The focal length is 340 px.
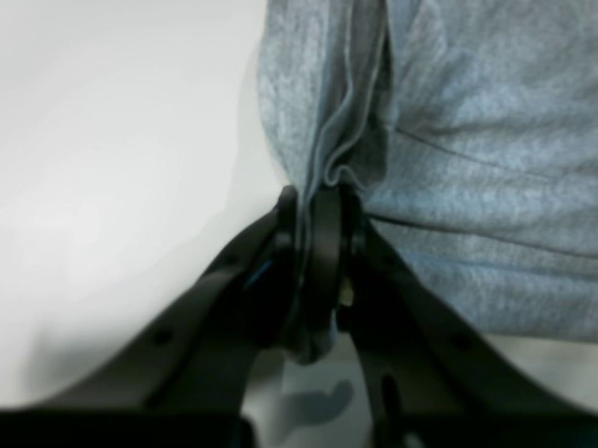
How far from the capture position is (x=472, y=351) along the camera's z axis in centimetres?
5.9

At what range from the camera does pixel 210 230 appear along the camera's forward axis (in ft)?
0.41

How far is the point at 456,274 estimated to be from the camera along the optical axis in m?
0.13

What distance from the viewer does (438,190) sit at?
126 millimetres

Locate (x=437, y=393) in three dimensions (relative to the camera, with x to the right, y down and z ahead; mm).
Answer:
(24, 29, 56)

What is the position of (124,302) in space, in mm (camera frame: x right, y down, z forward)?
(-62, 28, 124)

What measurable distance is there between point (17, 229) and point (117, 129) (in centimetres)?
4.7

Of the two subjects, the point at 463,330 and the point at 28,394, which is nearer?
the point at 463,330

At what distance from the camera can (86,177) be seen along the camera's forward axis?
0.388 ft

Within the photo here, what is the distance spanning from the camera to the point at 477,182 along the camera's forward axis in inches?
5.02

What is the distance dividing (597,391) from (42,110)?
254mm

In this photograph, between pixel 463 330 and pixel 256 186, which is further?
pixel 256 186

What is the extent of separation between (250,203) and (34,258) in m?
0.07

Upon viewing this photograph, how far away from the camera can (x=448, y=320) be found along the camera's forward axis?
0.217ft

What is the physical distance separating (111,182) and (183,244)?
3.2 cm

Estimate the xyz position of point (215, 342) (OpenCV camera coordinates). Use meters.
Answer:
(-0.017, 0.024, 0.070)

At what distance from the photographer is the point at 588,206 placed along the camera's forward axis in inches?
5.09

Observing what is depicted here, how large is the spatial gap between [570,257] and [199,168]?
5.93 inches

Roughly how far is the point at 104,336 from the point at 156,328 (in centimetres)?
7.6

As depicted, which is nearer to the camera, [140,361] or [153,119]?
[140,361]

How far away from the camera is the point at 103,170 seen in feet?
0.39
